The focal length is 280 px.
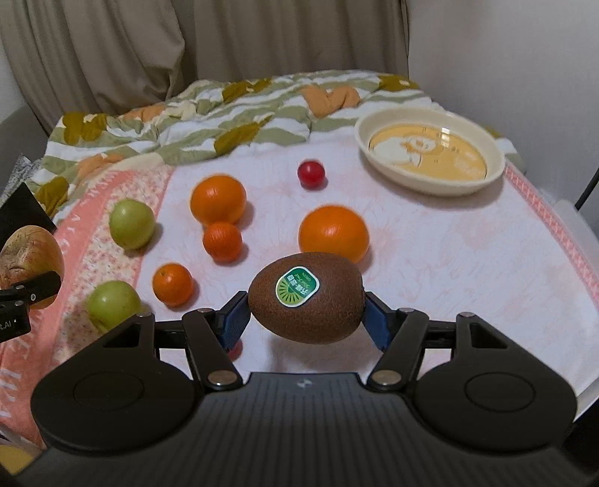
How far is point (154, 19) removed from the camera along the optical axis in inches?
33.94

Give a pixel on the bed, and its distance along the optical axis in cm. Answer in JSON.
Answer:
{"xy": [467, 269], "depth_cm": 21.9}

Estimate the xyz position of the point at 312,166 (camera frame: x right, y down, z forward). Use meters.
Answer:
(0.010, -0.071, 0.303)

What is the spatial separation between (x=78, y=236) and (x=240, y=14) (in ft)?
4.24

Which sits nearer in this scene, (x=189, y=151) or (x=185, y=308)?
(x=185, y=308)

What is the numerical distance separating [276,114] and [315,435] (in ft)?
2.75

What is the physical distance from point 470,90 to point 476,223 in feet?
2.94

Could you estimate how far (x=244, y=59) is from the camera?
1.24 meters

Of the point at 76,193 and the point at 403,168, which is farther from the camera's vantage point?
the point at 76,193

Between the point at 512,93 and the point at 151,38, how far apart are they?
146.9 cm

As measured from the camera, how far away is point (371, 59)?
4.280ft

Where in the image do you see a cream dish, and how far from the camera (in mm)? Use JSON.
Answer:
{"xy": [430, 184], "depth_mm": 255}

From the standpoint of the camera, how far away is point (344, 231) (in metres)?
0.21

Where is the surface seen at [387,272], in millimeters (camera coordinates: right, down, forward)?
(71, 35, 229)

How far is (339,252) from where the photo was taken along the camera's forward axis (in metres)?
0.21

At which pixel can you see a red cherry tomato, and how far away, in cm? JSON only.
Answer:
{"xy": [310, 173], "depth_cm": 30.1}

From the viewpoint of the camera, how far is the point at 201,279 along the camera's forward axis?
0.794ft

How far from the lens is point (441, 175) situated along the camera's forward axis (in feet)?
0.99

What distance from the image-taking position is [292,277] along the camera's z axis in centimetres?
12.3

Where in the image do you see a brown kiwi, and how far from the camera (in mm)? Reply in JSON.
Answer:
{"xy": [307, 300], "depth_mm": 116}
